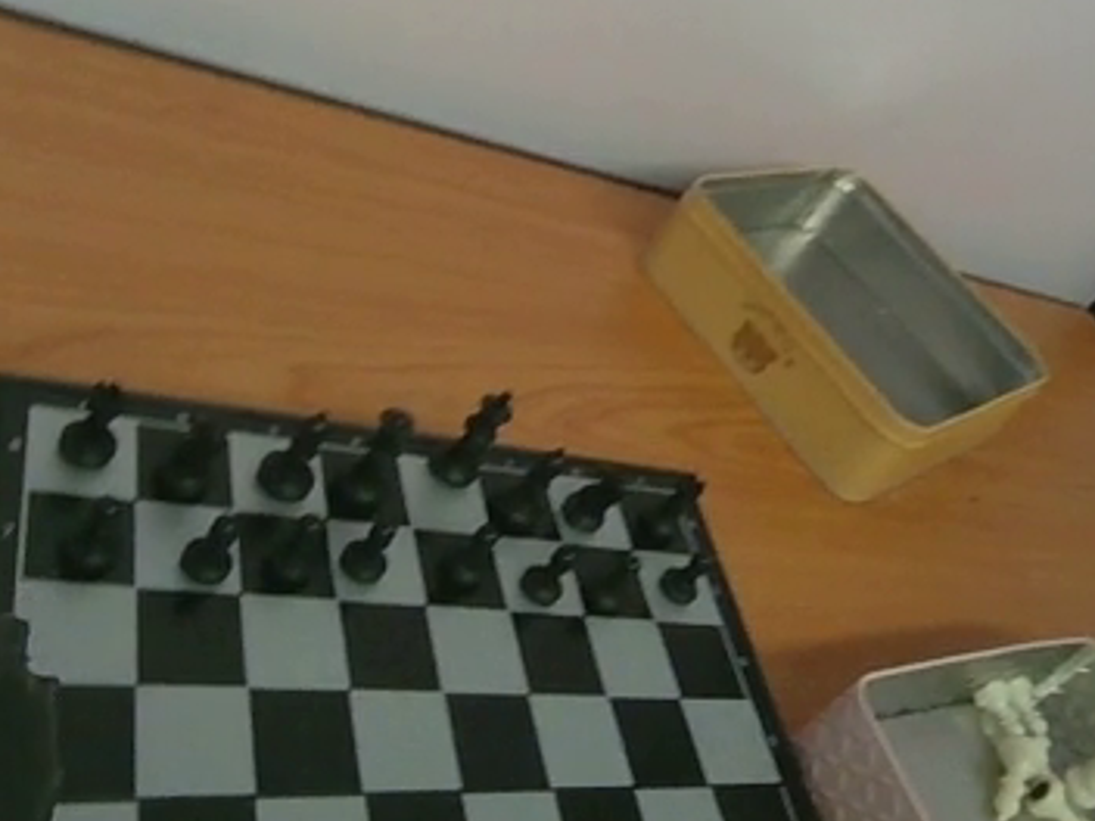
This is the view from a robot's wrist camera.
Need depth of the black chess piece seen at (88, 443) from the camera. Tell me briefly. 37.7 centimetres or so.
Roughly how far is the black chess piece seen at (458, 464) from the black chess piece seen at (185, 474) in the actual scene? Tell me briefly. They're about 10.2 centimetres apart.
